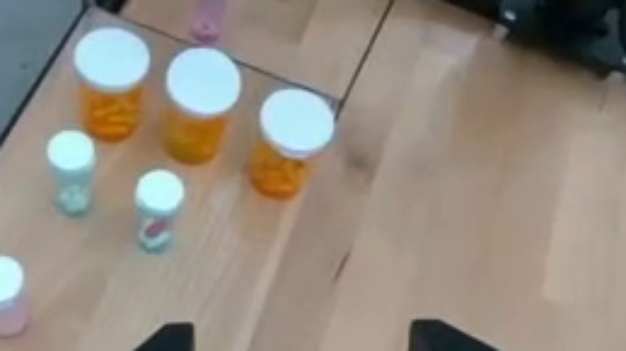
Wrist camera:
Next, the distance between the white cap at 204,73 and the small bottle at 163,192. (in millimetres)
They're about 83 millimetres apart.
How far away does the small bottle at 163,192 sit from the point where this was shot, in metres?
I'd say 0.445 metres.
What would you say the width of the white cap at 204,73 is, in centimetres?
Maybe 4.4 centimetres.
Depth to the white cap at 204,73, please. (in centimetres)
The white cap at 204,73 sits about 47.7 centimetres away.
